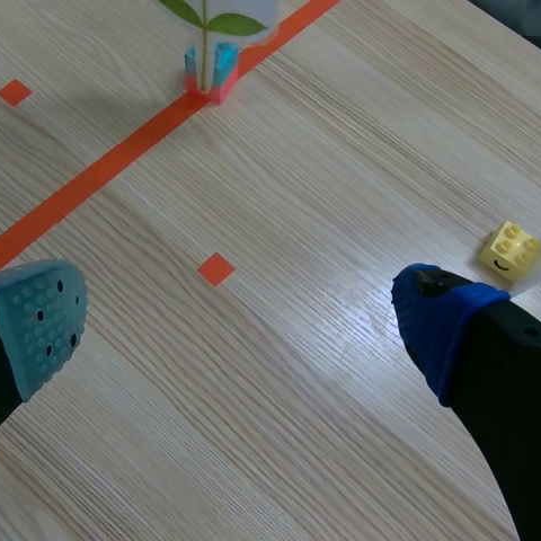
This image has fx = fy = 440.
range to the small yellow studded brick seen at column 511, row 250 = 34.2 centimetres
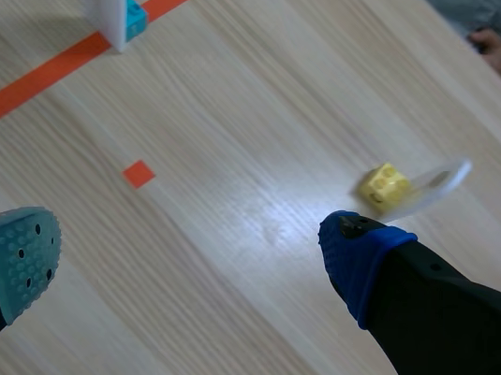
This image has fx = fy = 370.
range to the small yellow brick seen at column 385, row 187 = 34.3 centimetres
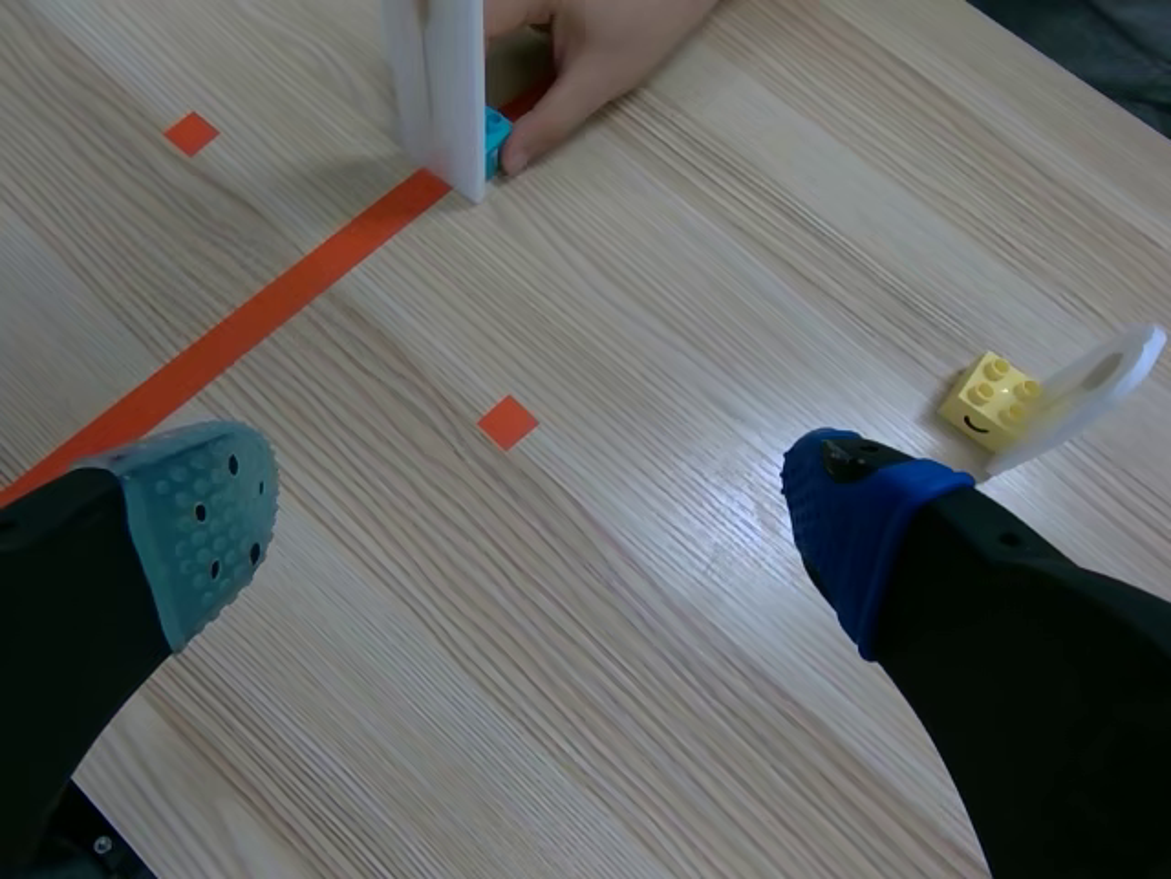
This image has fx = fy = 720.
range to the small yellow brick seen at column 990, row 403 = 33.5 centimetres
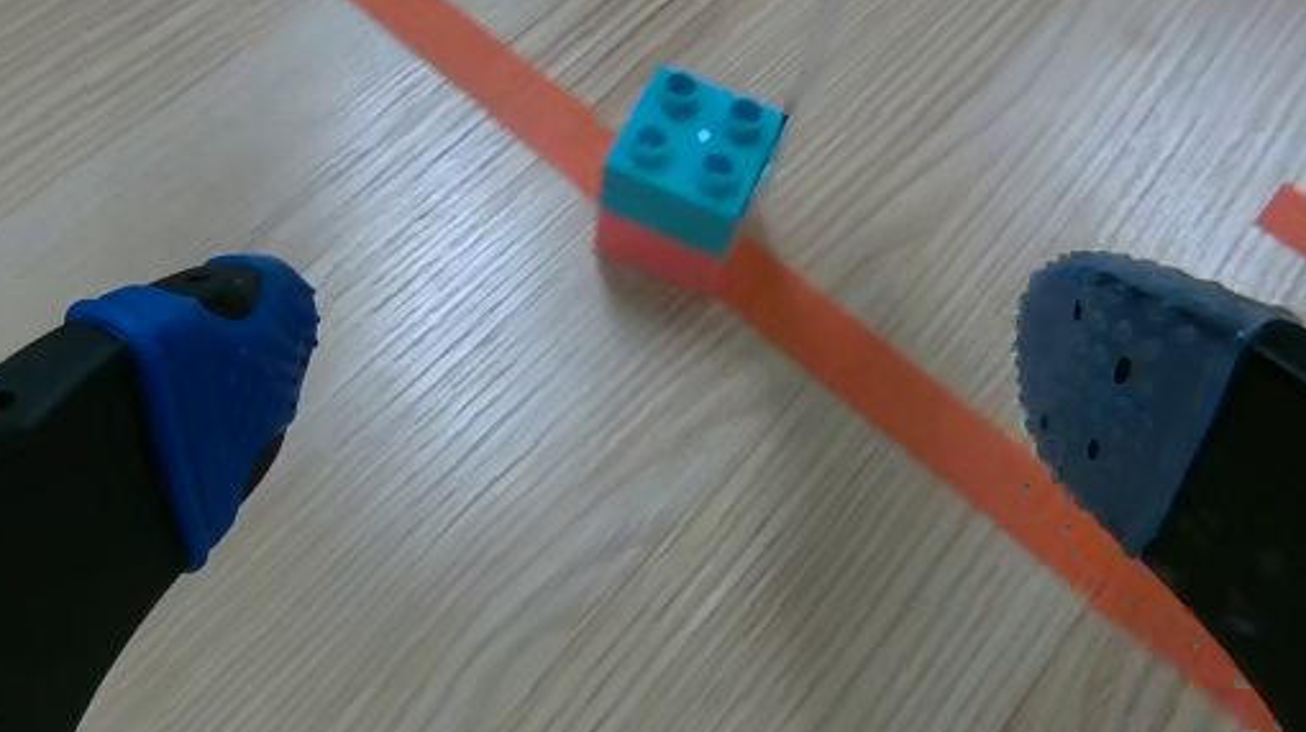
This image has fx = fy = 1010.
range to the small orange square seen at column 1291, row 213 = 26.6 centimetres
